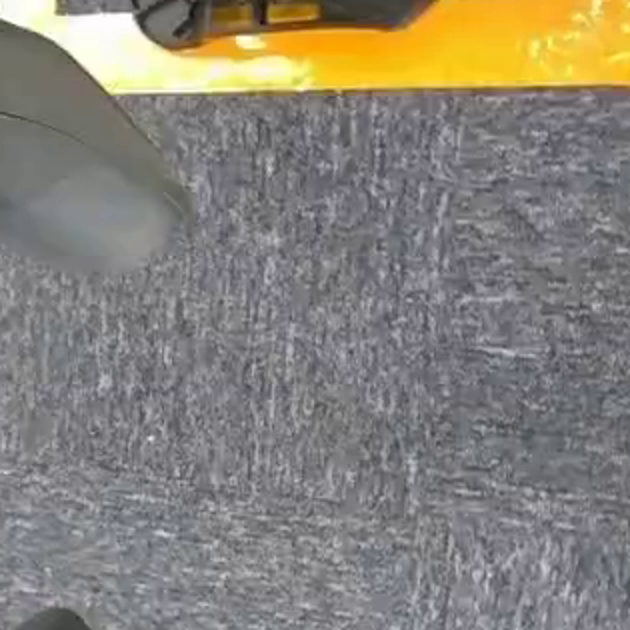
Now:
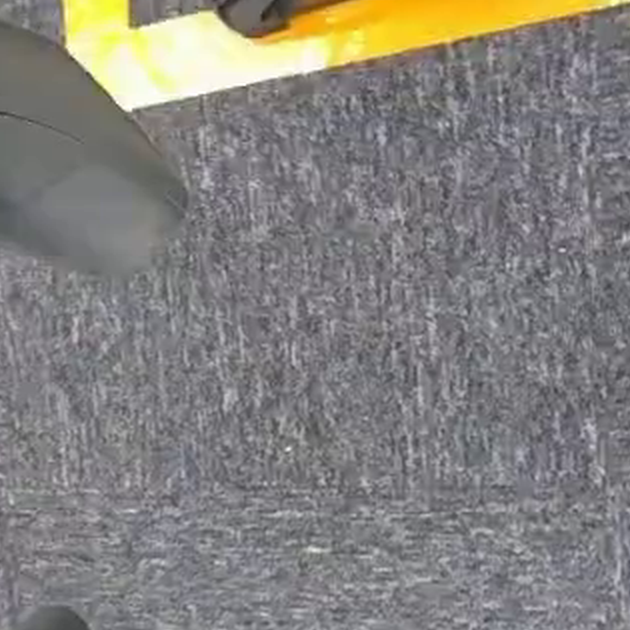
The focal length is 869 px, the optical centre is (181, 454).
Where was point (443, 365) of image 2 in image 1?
[294, 384]
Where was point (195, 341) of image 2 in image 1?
[79, 324]
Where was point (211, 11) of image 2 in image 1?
[130, 14]
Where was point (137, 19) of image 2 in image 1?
[63, 6]
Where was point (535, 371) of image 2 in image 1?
[371, 403]
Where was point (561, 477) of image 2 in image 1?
[381, 501]
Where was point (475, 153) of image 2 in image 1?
[348, 197]
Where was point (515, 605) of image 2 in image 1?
[327, 608]
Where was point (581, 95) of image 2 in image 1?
[445, 162]
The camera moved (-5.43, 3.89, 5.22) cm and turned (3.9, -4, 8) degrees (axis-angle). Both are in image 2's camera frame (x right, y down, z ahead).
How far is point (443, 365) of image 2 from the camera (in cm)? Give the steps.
Match in image 1: (294, 384)
Lens distortion: small
Without the rotation = (294, 384) rotated by (-3.9, 4, -8) degrees = (349, 423)
Parallax in x = 349 - 443 = -94 px
Pixels from centre = 349 - 181 = 168 px
Depth = (focal length × move right - pixels from centre × move ahead) / parallax = (869 × (-5.43) - 168 × 5.22) / (-94) = (-4718.67 - 876.96) / (-94) = -5595.63 / (-94) = 59.5 cm
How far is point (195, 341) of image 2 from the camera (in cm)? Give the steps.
Match in image 1: (79, 324)
Lens distortion: small
Without the rotation = (79, 324) rotated by (-3.9, 4, -8) degrees = (128, 395)
Parallax in x = 128 - 195 = -67 px
Pixels from centre = 128 - 181 = -53 px
Depth = (focal length × move right - pixels from centre × move ahead) / parallax = (869 × (-5.43) - (-53) × 5.22) / (-67) = (-4718.67 - (-276.66)) / (-67) = -4442.01 / (-67) = 66.3 cm
